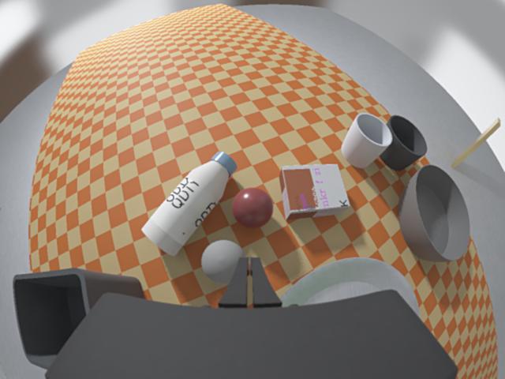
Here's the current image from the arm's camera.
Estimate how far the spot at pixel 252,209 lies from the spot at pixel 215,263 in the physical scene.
Approximately 2 inches.

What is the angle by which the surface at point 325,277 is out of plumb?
Approximately 61°.

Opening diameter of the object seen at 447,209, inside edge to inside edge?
Approximately 6 inches.

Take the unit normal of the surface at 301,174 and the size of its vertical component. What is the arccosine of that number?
Approximately 0°.

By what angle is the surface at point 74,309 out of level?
Approximately 0°.

